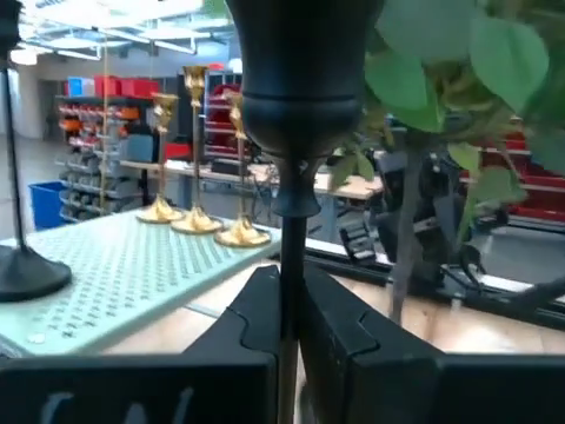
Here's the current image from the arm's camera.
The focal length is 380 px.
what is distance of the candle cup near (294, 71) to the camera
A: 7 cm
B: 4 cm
A: 7 cm
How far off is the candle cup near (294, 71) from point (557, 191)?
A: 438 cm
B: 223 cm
A: 438 cm
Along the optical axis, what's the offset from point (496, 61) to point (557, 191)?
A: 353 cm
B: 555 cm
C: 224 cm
A: 353 cm
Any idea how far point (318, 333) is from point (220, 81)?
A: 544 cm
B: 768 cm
A: 544 cm
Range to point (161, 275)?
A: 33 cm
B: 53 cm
A: 33 cm
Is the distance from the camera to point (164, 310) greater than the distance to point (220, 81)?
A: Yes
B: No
B: No
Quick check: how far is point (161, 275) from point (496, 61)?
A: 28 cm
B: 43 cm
A: 28 cm
